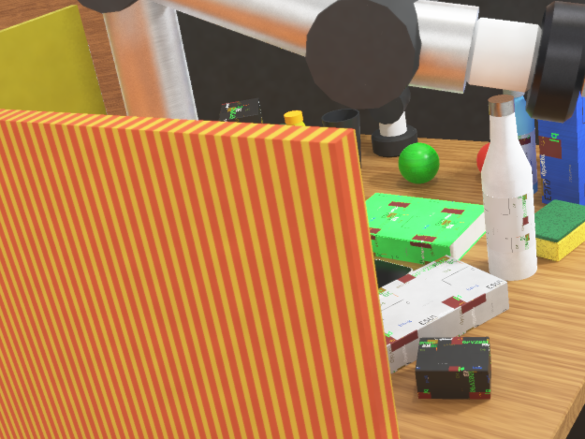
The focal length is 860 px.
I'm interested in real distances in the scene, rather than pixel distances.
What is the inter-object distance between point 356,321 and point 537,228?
0.71m

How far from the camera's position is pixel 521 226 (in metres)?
1.06

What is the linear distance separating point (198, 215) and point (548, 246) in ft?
2.34

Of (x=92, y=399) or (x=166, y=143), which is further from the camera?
(x=92, y=399)

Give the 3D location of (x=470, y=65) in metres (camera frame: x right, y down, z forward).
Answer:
(0.126, -0.110, 0.613)

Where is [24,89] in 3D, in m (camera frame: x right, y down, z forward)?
(-0.593, -0.289, 1.881)

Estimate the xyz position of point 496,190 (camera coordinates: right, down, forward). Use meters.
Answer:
(0.247, -0.035, 1.043)

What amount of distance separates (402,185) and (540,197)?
0.751 feet

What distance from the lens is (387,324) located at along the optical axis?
97.6 cm

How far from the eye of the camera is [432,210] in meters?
1.23

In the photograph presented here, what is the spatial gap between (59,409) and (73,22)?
1428 millimetres

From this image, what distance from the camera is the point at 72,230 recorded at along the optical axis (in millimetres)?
593

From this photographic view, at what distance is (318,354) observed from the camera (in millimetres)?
506

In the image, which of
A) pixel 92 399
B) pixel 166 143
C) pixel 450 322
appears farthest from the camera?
pixel 450 322

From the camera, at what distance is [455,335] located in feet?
3.26

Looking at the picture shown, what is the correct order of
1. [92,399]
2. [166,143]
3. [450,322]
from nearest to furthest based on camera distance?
1. [166,143]
2. [92,399]
3. [450,322]

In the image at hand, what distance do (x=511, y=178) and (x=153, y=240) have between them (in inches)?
23.69

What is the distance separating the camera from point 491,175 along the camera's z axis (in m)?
1.04

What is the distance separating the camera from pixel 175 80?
0.75 meters

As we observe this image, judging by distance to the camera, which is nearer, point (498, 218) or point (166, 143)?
point (166, 143)

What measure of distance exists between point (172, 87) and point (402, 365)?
417mm

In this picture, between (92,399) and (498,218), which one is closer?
(92,399)

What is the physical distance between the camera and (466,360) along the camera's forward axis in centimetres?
89.2
